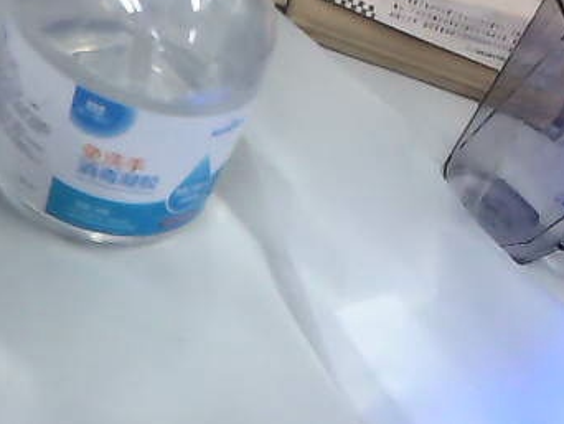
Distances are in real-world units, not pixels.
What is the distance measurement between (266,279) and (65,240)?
0.08m

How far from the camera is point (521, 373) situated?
298 mm

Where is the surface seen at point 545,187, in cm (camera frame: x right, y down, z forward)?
(10.9, -1.0, 32.0)

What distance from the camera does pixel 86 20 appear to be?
21.0 cm

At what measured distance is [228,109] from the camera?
23.5cm

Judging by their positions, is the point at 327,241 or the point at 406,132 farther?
the point at 406,132

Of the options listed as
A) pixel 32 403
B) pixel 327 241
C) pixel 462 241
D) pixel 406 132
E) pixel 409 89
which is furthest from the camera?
pixel 409 89

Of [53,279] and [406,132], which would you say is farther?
[406,132]

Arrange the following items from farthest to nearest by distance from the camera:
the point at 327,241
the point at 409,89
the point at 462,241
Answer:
the point at 409,89 → the point at 462,241 → the point at 327,241

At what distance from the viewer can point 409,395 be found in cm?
27.1

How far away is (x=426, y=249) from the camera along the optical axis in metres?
0.33

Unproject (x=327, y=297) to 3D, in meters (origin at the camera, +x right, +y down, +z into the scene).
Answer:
(0.017, 0.033, 0.287)

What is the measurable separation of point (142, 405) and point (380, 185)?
0.536ft

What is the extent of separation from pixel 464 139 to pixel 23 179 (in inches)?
7.96

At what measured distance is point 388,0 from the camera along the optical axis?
0.40 meters

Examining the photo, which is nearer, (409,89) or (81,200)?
(81,200)

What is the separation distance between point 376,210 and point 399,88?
0.377 feet

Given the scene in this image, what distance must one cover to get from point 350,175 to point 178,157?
0.12 meters

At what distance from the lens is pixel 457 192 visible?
0.36 m

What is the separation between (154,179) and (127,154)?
14 millimetres

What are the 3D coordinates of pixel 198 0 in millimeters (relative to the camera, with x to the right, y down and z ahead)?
(-24, -61, 218)

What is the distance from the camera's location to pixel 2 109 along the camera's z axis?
0.777 ft

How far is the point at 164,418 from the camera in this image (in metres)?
0.23
